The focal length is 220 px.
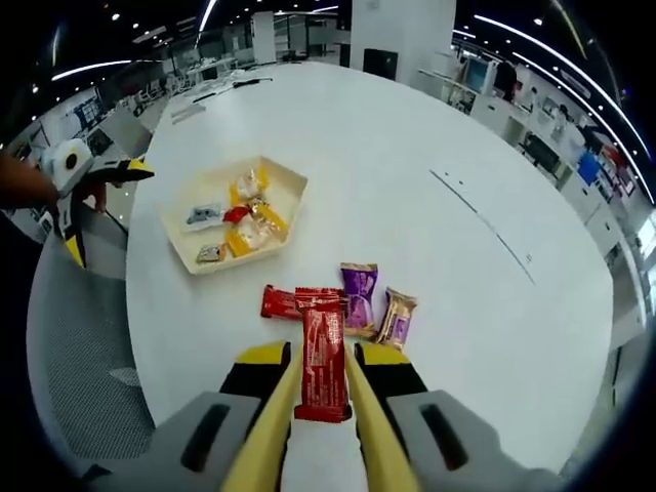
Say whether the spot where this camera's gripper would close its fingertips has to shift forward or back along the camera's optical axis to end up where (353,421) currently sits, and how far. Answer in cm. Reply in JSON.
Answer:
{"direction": "forward", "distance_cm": 2.9}

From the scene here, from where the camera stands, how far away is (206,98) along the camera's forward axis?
0.734 metres

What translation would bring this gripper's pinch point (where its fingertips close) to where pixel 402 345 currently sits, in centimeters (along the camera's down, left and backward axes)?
(4.0, -6.4, -5.9)

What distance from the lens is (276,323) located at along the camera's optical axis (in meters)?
0.215

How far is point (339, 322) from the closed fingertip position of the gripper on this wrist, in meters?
0.012

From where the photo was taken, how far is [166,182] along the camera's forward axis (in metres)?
0.356

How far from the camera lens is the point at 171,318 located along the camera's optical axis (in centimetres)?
20.9

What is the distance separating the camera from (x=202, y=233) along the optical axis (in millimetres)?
272

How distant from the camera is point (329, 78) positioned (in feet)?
2.687

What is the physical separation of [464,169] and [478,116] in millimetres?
1898

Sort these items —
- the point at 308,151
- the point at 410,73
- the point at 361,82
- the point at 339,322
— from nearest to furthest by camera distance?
the point at 339,322 < the point at 308,151 < the point at 361,82 < the point at 410,73

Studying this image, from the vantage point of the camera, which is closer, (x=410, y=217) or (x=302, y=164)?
(x=410, y=217)

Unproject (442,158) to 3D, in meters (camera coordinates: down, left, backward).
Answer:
(-0.203, -0.264, -0.404)

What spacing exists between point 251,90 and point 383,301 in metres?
0.980

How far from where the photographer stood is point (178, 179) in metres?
0.358

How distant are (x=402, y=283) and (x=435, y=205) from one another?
0.162 meters

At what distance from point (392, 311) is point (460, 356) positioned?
107mm

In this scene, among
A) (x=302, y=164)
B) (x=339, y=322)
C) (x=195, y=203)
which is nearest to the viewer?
(x=339, y=322)

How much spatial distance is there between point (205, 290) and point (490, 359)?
0.363 m

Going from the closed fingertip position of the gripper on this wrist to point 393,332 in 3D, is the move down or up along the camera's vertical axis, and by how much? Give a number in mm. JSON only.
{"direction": "down", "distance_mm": 27}

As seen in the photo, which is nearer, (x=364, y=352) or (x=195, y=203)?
(x=364, y=352)

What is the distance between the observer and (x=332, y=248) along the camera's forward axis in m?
0.268

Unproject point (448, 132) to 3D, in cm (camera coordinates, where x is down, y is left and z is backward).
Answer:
(-34.5, -36.8, -49.9)

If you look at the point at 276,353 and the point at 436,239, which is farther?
the point at 436,239

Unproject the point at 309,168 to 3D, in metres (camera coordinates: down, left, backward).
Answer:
(-0.140, 0.028, -0.360)

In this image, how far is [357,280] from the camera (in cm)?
22.5

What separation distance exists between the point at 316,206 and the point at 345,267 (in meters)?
0.109
